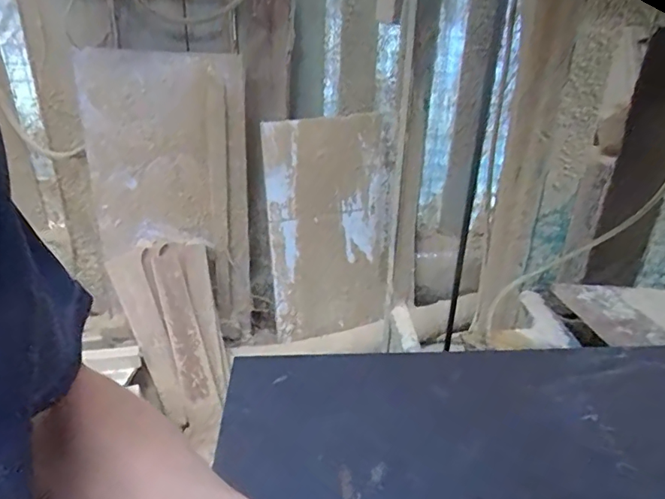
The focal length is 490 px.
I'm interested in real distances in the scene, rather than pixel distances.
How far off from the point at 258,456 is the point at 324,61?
1.292 m

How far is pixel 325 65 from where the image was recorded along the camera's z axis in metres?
1.473

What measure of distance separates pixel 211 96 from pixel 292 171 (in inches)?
11.48

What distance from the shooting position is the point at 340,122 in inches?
57.77

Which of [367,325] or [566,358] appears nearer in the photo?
[566,358]

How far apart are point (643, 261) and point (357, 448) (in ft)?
2.065

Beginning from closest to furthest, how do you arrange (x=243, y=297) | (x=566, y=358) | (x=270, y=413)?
1. (x=270, y=413)
2. (x=566, y=358)
3. (x=243, y=297)

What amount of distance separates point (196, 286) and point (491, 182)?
98.4cm

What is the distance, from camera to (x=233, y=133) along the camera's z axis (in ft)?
4.421

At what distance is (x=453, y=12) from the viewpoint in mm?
1462

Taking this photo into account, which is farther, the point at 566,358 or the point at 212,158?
the point at 212,158

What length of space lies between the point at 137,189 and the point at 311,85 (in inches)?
23.41

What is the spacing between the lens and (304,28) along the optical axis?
1.434 m

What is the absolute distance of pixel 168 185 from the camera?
1.376 meters

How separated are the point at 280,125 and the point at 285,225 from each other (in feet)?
0.919

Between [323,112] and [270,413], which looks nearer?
[270,413]

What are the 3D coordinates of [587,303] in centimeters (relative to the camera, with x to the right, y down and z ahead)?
(36.3, 7.7, 69.9)

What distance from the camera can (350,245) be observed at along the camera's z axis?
4.940ft

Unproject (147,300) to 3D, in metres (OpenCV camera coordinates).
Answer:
(-0.505, 0.139, 1.342)

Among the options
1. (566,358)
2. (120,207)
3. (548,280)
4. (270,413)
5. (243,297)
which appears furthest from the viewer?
(243,297)

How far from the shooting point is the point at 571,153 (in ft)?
2.197

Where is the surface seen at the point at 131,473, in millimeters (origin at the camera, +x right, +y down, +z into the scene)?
(-110, 123, 268)

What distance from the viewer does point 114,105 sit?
4.240 ft
